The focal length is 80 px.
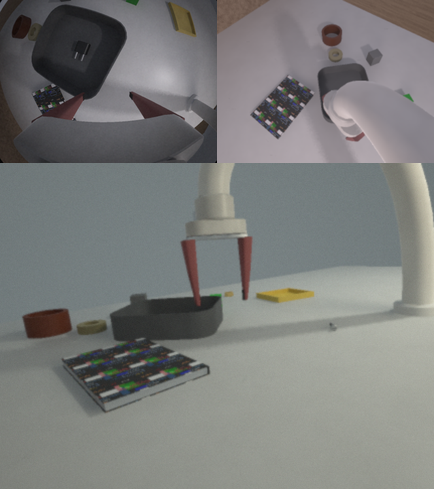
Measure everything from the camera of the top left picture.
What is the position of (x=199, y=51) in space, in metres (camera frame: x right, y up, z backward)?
(0.388, 0.125, -0.185)

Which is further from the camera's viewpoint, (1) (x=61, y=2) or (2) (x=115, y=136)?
(1) (x=61, y=2)

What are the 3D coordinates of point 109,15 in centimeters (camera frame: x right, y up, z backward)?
(0.3, 17.9, -17.5)

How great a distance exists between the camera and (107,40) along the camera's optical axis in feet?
0.626

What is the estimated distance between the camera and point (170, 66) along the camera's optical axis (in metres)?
0.206

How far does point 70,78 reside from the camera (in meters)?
0.215

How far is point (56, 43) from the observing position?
7.51 inches

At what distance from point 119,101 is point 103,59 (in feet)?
0.409

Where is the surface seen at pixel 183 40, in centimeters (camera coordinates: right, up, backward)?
(26.3, 14.3, -18.2)

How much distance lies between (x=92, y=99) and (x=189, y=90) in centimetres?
37.9

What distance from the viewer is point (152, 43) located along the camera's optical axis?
0.632 ft

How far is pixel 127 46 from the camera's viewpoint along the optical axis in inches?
7.75

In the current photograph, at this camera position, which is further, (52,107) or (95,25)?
(52,107)

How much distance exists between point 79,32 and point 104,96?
0.623ft

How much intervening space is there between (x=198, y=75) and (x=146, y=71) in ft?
0.943

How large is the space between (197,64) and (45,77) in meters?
0.528

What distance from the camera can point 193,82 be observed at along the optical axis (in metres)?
0.218

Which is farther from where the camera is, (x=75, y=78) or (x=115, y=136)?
(x=75, y=78)

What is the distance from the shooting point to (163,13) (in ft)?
0.536

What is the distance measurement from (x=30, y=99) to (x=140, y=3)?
543 mm

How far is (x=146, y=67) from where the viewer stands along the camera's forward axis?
8.23 inches
